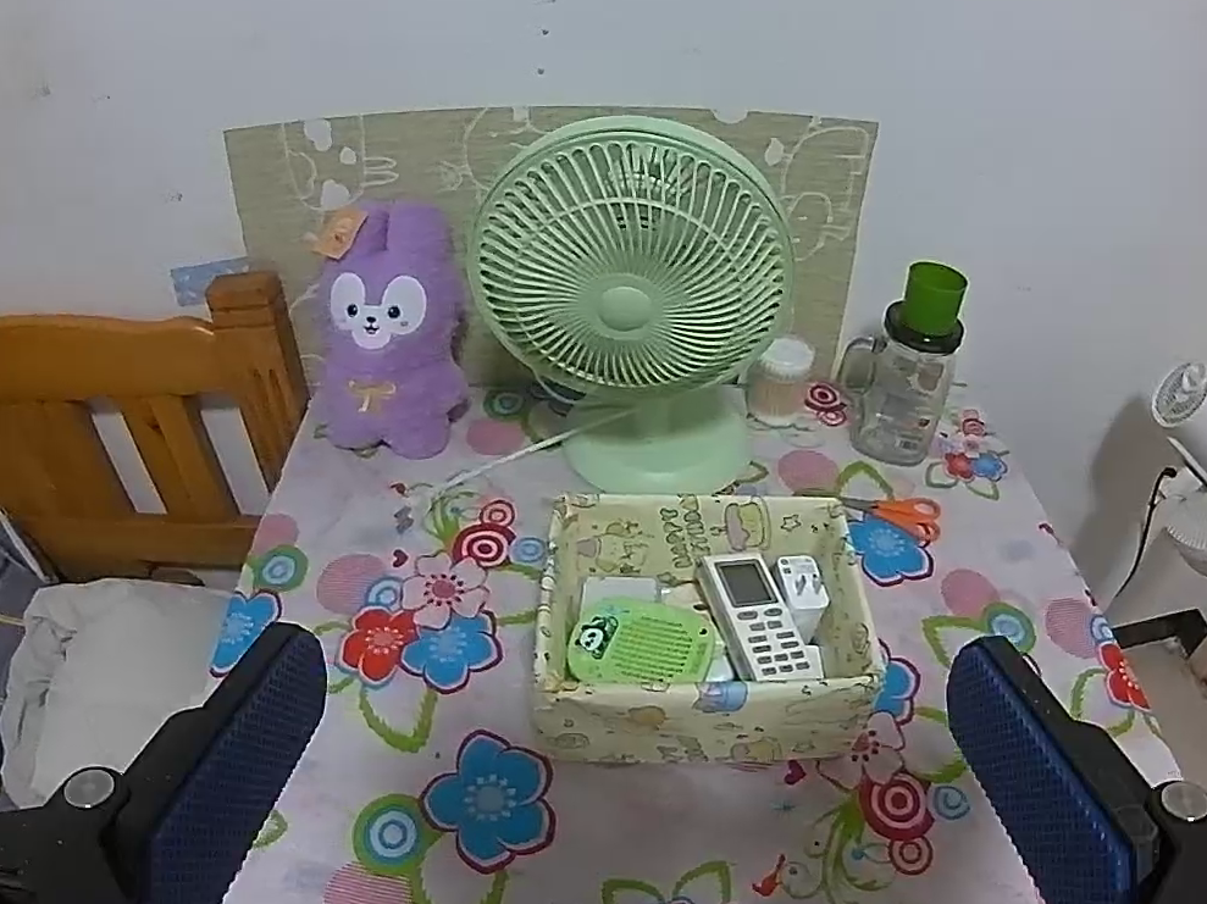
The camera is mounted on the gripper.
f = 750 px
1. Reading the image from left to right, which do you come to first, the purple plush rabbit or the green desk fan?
the purple plush rabbit
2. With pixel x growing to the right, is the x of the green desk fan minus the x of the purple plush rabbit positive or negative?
positive
